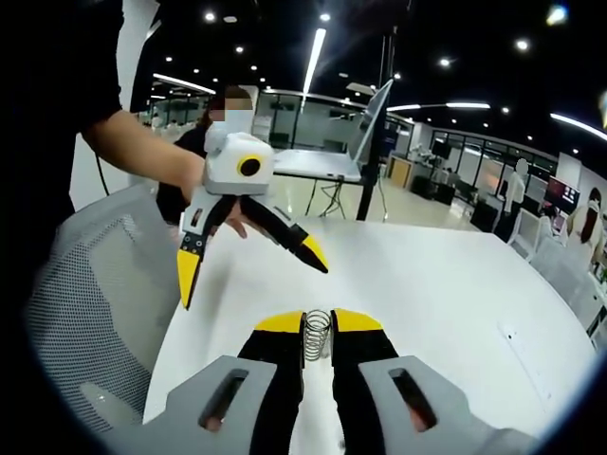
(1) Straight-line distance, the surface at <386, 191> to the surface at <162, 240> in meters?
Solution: ~4.58 m
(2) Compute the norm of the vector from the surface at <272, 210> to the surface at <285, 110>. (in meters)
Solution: ~5.83 m
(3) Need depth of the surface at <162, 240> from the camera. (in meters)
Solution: ~0.25 m
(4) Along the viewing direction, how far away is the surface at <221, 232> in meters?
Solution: ~0.44 m
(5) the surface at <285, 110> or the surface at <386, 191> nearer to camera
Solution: The surface at <386, 191>
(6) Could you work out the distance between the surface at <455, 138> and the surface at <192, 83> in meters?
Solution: ~8.03 m
